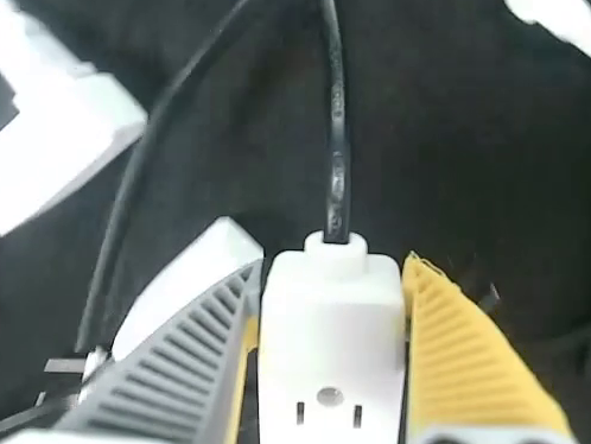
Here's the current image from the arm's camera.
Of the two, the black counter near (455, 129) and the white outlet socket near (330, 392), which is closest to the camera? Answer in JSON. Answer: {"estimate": "white outlet socket"}
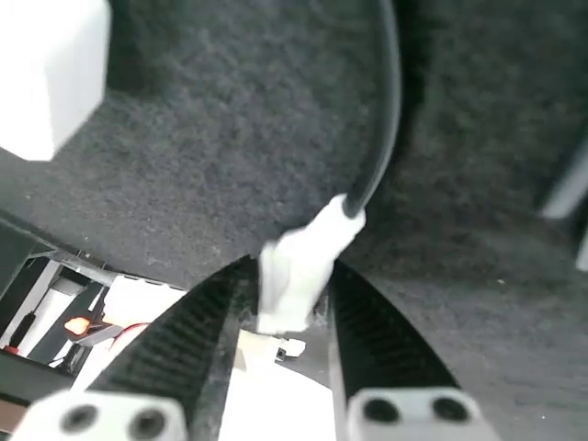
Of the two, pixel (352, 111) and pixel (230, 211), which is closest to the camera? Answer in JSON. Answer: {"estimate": "pixel (352, 111)"}
